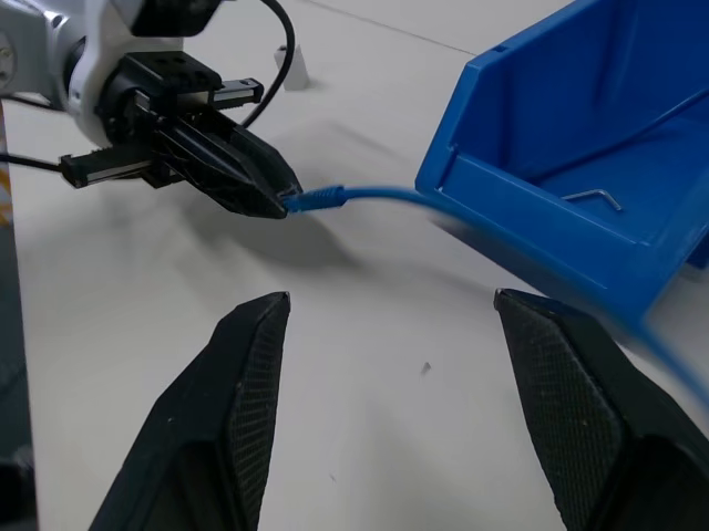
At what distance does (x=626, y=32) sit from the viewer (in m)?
0.232

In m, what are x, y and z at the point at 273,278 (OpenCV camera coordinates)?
(-0.042, 0.007, 0.238)

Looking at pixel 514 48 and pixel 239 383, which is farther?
pixel 514 48

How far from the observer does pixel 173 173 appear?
0.729 feet

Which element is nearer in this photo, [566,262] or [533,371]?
[533,371]

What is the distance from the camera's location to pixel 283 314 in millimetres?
97

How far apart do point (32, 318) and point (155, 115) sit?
15.6 cm

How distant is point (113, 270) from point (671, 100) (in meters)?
0.348

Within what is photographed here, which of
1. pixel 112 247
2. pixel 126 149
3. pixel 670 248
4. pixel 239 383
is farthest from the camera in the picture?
pixel 112 247

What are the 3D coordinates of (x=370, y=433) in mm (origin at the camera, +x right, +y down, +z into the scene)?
(8, 64, 167)

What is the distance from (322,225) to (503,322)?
170 mm

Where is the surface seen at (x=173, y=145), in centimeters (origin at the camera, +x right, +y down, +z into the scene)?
(-8.1, -5.6, 20.1)

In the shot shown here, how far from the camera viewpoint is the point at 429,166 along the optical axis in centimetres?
20.5

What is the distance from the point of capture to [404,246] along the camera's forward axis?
0.238m

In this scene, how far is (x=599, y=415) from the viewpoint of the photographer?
0.062 meters

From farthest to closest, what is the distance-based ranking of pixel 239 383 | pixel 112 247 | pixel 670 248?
1. pixel 112 247
2. pixel 670 248
3. pixel 239 383

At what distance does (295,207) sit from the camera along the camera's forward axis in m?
0.196

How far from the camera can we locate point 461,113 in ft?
0.635

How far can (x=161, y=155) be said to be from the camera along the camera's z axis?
210mm

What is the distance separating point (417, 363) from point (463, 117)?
0.111m

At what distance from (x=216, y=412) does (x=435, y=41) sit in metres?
0.410

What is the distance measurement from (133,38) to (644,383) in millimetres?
235
